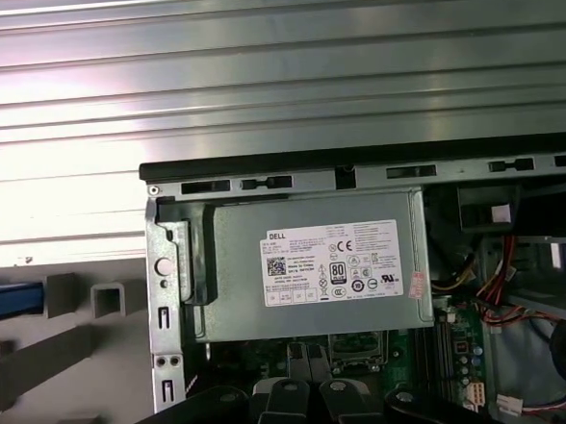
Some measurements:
Could you estimate how far the disk at (x=10, y=304) is from the camera in cm? Reply in plain English.
Approximately 29.4 cm.
Which is the more distant of point (x=81, y=420) and point (x=262, y=404)? Reply in plain English.
I'd go with point (x=81, y=420).
Please report the distance between the lens and point (x=342, y=248). Give it in cm. Reply in plain English.
The camera is 21.2 cm from point (x=342, y=248).
Can you tell me which is farther away, point (x=115, y=94) or point (x=300, y=313)? Reply in plain English.
Farther: point (x=115, y=94)
From point (x=282, y=182), how far is the disk at (x=10, y=304) in cm? Reply in plain English.
Roughly 24.7 cm in a straight line.
How much more distant than point (x=282, y=182) is point (x=6, y=207) in cm? Reply in plain English.
That's about 17.6 cm.
How far would I have to move to get from point (x=6, y=207) to point (x=342, y=248) in a straight line in cm? Reply in plain English.
The distance is about 35.8 cm.
